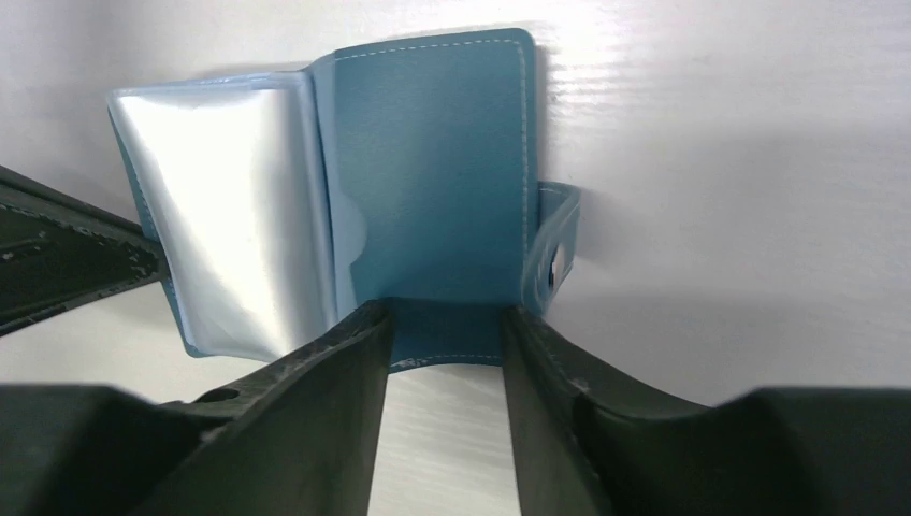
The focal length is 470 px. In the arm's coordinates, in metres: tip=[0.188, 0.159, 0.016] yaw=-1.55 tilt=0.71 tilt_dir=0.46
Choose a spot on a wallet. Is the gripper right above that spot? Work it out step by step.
Wallet: pixel (340, 190)
Spot straight below the gripper: (444, 312)
Offset right in the picture ≈ -0.029 m
Offset up in the picture ≈ 0.040 m
Picture right, in the arm's axes = (cos(yaw), sin(yaw)) = (cos(-1.55), sin(-1.55)) = (0.021, -1.000)
Picture up, in the arm's axes = (-sin(yaw), cos(yaw)) = (1.000, 0.021)
Move = offset right · picture right + offset up · picture up = -0.029 · (0.021, -1.000) + 0.040 · (1.000, 0.021) = (0.039, 0.030) m
New position = tip + move = (0.188, 0.159) + (0.039, 0.030) = (0.227, 0.189) m
Distance to move = √(0.039² + 0.030²) = 0.049 m
Lined up (within 0.02 m)? 0.049 ≥ 0.02, so no
